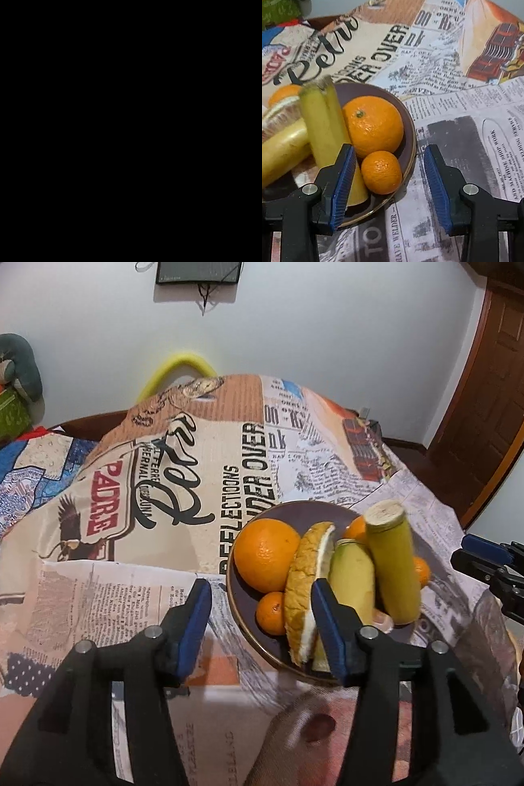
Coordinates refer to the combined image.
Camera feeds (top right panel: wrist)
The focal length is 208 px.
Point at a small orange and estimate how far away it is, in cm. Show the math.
Position in the image: (382, 172)
Edge pixels: (362, 178), (400, 167)
Apparent size = √((400 − 362)² + (178 − 167)²) = 40 px
True size ≈ 3.1 cm
Distance from the camera = focal length × true size / apparent size = 208 × 3.1 / 40 = 16.1 cm
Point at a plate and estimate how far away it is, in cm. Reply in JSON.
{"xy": [411, 146], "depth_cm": 20.0}
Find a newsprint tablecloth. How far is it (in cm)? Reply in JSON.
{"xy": [511, 113], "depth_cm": 22.8}
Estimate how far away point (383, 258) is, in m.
0.13
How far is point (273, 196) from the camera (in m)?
0.17
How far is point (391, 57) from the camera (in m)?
0.40
